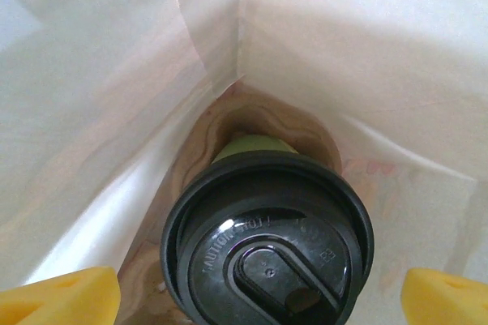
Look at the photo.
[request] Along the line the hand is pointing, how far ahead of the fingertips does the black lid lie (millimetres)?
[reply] 21 mm
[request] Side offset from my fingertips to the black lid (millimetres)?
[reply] right 3 mm
